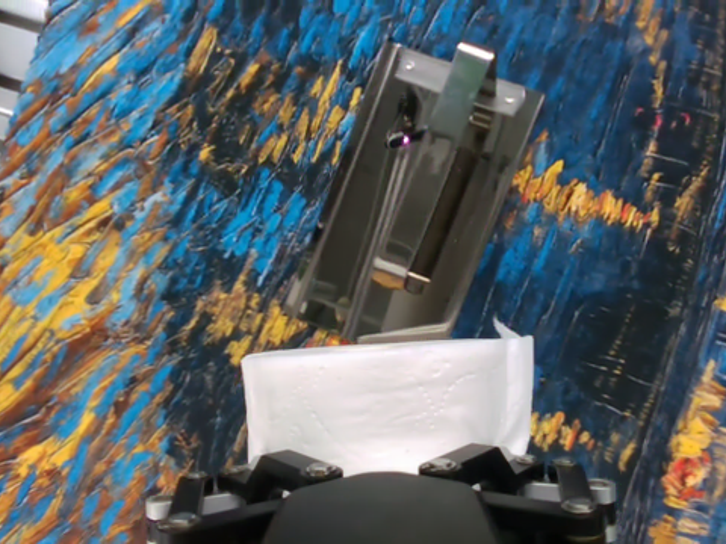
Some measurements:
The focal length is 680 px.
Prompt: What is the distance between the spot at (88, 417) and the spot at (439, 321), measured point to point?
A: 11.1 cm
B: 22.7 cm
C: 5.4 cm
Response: B: 22.7 cm

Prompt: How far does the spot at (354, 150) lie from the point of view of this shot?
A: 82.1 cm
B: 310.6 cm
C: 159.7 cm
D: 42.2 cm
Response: D: 42.2 cm

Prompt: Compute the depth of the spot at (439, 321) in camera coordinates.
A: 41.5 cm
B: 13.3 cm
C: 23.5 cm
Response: A: 41.5 cm

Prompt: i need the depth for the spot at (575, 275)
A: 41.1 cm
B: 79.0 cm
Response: A: 41.1 cm

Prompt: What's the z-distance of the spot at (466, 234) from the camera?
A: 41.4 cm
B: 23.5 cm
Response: A: 41.4 cm

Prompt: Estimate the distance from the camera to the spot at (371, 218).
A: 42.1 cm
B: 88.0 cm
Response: A: 42.1 cm

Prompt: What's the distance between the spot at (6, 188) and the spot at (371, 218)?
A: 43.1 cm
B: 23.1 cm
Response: B: 23.1 cm

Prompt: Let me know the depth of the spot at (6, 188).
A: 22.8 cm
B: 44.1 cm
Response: B: 44.1 cm

